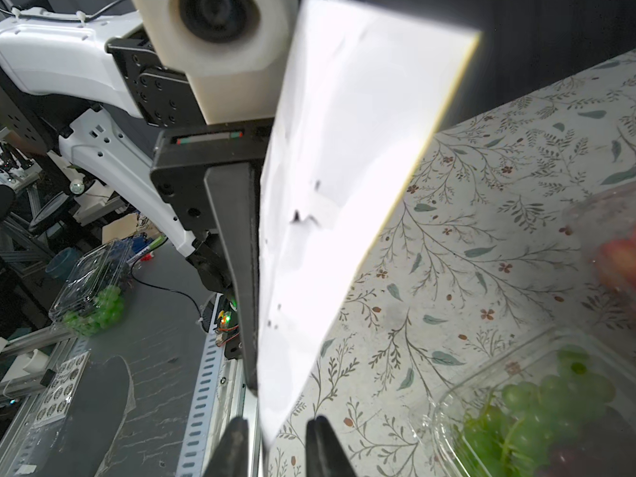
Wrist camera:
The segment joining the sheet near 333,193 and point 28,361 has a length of 98.5 cm.
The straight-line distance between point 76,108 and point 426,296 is 45.3 cm.
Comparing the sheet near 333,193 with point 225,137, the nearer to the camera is the sheet near 333,193.
